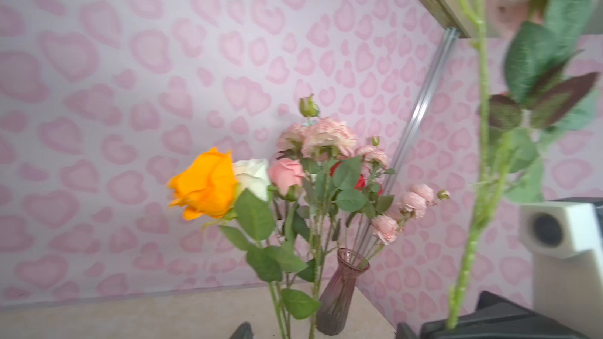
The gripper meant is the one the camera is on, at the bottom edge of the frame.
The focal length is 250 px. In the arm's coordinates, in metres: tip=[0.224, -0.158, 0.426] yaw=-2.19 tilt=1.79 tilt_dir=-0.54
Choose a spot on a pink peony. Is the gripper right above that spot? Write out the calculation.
Pink peony: pixel (285, 171)
Going straight down, the gripper lands: below the picture
Offset right in the picture ≈ -0.052 m
Offset up in the picture ≈ 0.276 m
Picture right, in the arm's axes = (cos(yaw), sin(yaw)) = (cos(-2.19), sin(-2.19)) = (-0.580, -0.814)
Picture up, in the arm's axes = (-sin(yaw), cos(yaw)) = (0.814, -0.580)
Move = offset right · picture right + offset up · picture up = -0.052 · (-0.580, -0.814) + 0.276 · (0.814, -0.580) = (0.255, -0.118) m
Target = tip + move = (0.224, -0.158) + (0.255, -0.118) = (0.479, -0.276) m
Length of the move = √(0.255² + (-0.118)²) = 0.281 m
Lined up (within 0.02 m)? 0.281 ≥ 0.02, so no
